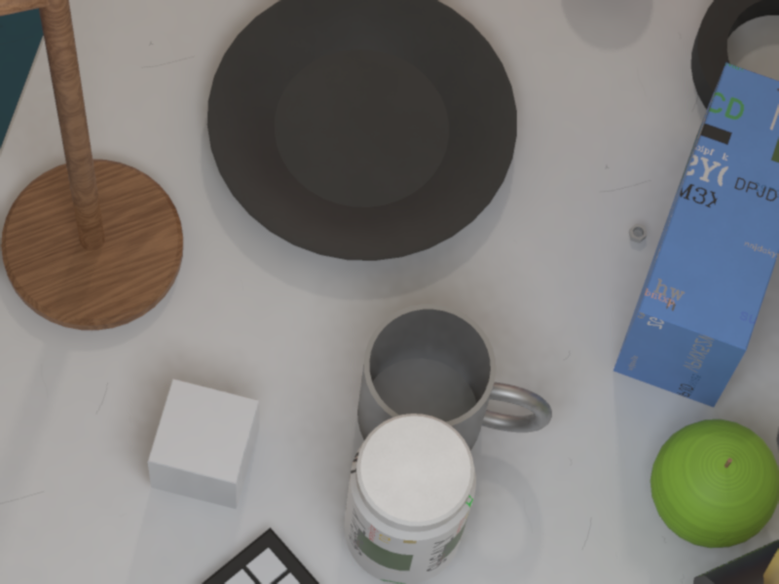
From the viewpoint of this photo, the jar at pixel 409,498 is 1.2 m away.
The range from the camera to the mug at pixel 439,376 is 1.4 m.
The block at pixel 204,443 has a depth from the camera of 1.3 m.
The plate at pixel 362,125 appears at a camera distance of 1.4 m.
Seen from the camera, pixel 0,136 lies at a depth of 2.3 m.
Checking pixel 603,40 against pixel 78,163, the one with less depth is pixel 78,163.
